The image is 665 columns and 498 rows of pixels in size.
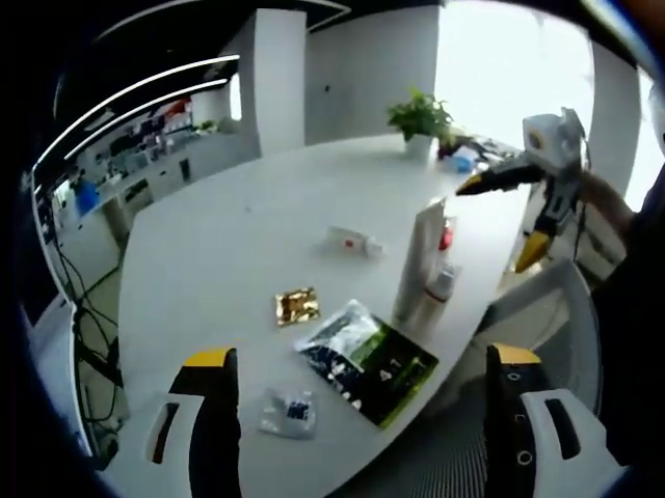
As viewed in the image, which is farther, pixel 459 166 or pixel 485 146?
pixel 485 146

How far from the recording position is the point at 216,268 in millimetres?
383

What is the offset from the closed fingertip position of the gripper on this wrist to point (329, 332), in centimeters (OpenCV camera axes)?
(-2.9, 5.5, 16.3)

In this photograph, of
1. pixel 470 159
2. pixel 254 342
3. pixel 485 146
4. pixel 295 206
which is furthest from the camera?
pixel 485 146

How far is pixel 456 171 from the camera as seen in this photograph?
2.889ft

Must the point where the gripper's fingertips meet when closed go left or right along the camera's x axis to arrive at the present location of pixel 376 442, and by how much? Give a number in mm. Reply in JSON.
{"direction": "right", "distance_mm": 28}

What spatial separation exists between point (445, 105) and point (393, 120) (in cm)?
30.9

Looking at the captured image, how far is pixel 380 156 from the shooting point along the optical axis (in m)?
1.000

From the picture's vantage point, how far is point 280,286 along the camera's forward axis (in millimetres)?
353

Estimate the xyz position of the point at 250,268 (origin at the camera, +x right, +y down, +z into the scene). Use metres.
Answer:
(-0.194, 0.024, 0.386)

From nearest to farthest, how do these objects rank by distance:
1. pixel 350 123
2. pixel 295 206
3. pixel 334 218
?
pixel 334 218, pixel 295 206, pixel 350 123

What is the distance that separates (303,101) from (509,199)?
9.011 ft

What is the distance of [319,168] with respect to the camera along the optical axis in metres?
0.827

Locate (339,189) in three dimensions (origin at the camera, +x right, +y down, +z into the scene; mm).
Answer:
(-43, -203, 658)

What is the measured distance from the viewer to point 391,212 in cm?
55.1

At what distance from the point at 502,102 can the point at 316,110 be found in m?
2.408

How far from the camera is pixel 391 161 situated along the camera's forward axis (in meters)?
0.935

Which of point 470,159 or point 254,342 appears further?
point 470,159

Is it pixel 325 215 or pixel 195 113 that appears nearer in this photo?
pixel 325 215

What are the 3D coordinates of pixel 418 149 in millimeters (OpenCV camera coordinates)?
(322, -522, 969)

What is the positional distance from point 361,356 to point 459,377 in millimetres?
140

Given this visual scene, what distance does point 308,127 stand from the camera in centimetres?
272.7

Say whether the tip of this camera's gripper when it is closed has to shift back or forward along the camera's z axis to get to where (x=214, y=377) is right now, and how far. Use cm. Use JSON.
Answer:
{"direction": "back", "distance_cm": 5.5}

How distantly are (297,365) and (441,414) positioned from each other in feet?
0.630

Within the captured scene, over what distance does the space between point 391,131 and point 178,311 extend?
2.803 m

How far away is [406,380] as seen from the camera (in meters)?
0.233

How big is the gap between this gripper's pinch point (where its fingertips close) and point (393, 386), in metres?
0.157
